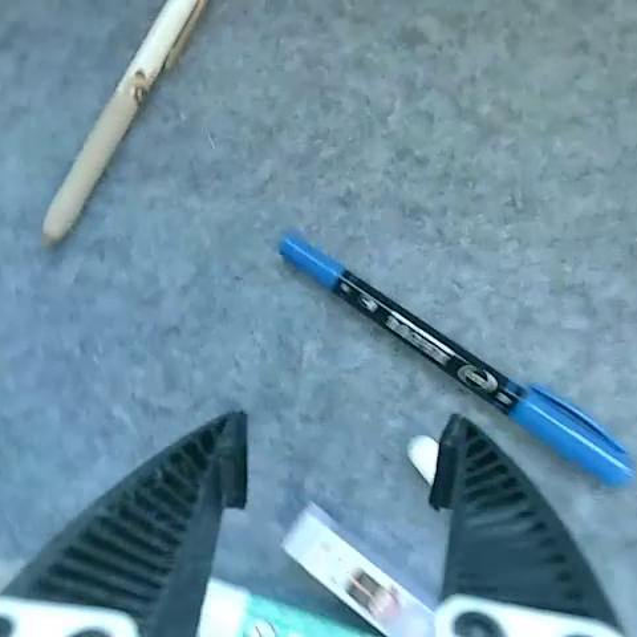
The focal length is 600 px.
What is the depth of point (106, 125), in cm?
24.8
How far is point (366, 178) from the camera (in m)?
0.233
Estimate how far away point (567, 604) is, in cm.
7.9
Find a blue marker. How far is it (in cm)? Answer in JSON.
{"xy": [455, 358], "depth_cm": 20.8}
